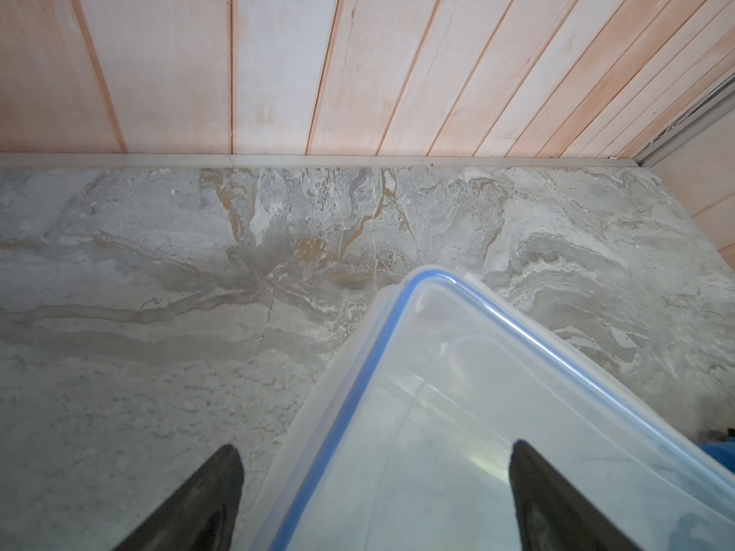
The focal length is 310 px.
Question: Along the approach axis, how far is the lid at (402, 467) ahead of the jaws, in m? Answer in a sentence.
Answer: Looking down the gripper's axis, the fingertips are behind the lid at (402, 467) by 0.052 m.

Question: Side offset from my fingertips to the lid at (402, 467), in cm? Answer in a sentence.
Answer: To be in line with the lid at (402, 467), the fingertips should slide 1.4 cm right.

